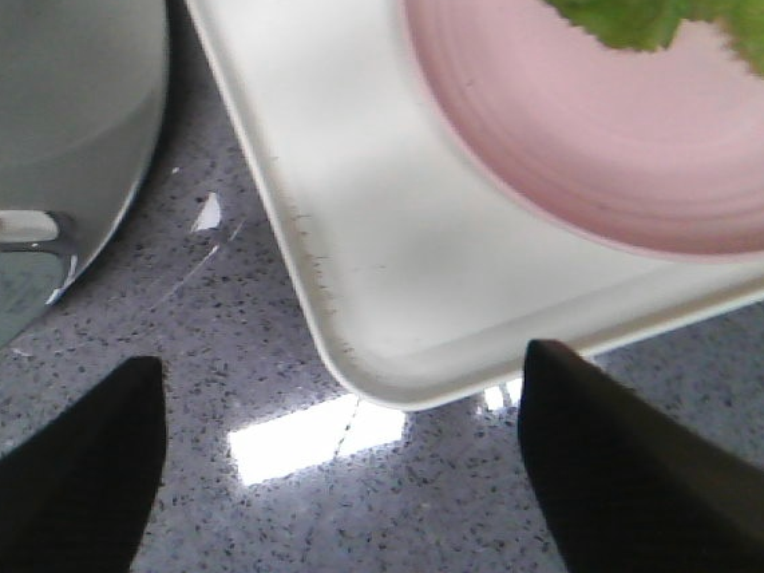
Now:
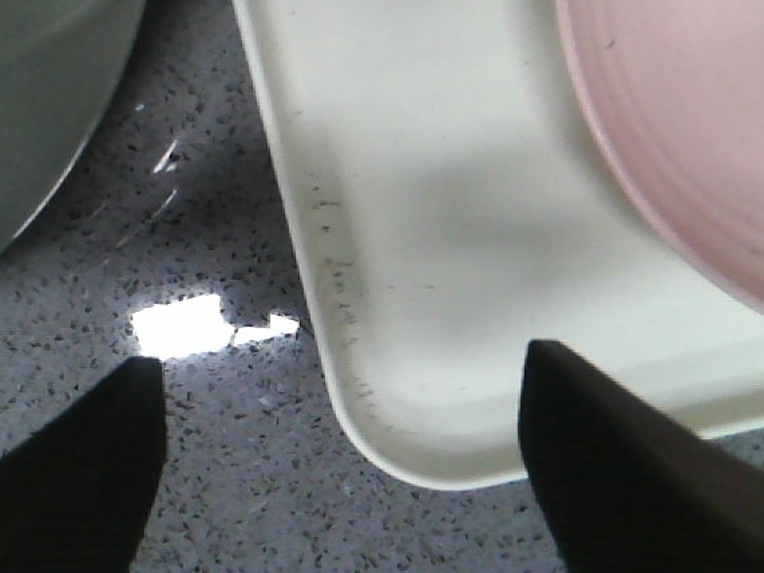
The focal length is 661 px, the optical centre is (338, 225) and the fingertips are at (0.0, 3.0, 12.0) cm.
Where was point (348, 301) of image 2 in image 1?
[327, 284]
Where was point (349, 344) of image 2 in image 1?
[331, 314]
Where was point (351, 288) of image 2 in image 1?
[328, 274]
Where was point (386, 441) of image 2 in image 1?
[366, 382]
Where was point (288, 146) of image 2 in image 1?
[269, 180]
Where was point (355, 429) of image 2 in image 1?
[341, 374]
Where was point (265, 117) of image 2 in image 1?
[250, 162]
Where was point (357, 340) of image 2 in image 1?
[337, 311]
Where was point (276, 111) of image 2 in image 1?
[258, 158]
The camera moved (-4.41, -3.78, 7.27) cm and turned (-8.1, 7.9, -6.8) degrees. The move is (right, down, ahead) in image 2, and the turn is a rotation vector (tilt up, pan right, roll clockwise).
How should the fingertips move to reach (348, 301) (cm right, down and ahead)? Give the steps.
Match in image 1: (327, 284)
Lens distortion: small
Corrected for the turn = (327, 284) rotated by (8.1, -7.9, 6.8) degrees = (234, 183)
Parallax in y = 183 − 301 = -118 px
Pixels from centre = 183 − 225 = -42 px
Depth = (focal length × move down − pixels from centre × move ahead) ÷ parallax = (661 × (-3.78) − (-42) × 7.27) ÷ (-118) = (-2498.58 − (-305.34)) ÷ (-118) = -2193.24 ÷ (-118) = 18.6 cm
Right of the camera = (x − centre x) × depth ÷ focal length = (348 − 338) × 18.6 ÷ 661 = 0.3 cm
Down from the camera = (y − centre y) × depth ÷ focal length = (301 − 225) × 18.6 ÷ 661 = 2.1 cm
From the fingertips = (right, down, depth) − fingertips = (0.3, 2.1, 18.6) − (0.0, 3.0, 12.0) = (0.3, -0.9, 6.6) cm
Is that point where the fingertips would close? no
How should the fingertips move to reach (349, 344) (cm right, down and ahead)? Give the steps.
Match in image 1: (331, 314)
Lens distortion: small
Corrected for the turn = (331, 314) rotated by (8.1, -7.9, 6.8) degrees = (235, 214)
Parallax in y = 214 − 344 = -130 px
Pixels from centre = 214 − 225 = -11 px
Depth = (focal length × move down − pixels from centre × move ahead) ÷ parallax = (661 × (-3.78) − (-11) × 7.27) ÷ (-130) = (-2498.58 − (-79.97)) ÷ (-130) = -2418.61 ÷ (-130) = 18.6 cm
Right of the camera = (x − centre x) × depth ÷ focal length = (349 − 338) × 18.6 ÷ 661 = 0.3 cm
Down from the camera = (y − centre y) × depth ÷ focal length = (344 − 225) × 18.6 ÷ 661 = 3.3 cm
From the fingertips = (right, down, depth) − fingertips = (0.3, 3.3, 18.6) − (0.0, 3.0, 12.0) = (0.3, 0.3, 6.6) cm
Is that point where the fingertips would close? no
